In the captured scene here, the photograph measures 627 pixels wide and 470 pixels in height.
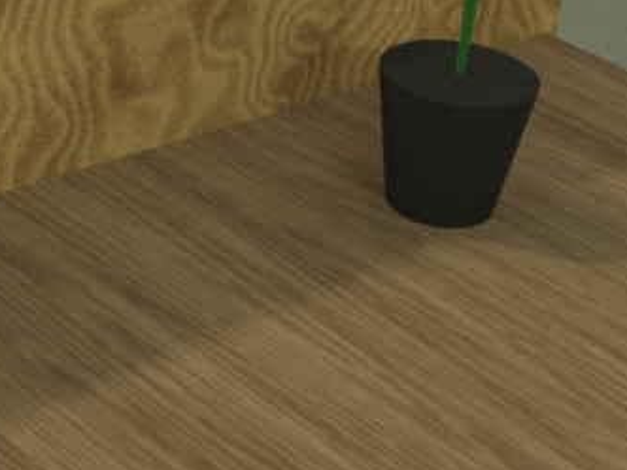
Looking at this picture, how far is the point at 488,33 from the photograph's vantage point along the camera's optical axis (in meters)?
1.091

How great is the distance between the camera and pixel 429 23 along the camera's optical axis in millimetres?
1041

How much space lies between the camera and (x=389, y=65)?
85.2 centimetres

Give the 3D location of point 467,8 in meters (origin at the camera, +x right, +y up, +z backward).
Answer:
(0.081, 0.119, -0.832)

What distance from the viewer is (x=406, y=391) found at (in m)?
0.725

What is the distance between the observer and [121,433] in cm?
67.9

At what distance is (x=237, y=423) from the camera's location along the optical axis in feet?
2.270

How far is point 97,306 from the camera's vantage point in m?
0.763

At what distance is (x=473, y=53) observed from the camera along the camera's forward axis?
879mm

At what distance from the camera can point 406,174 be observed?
0.855 m
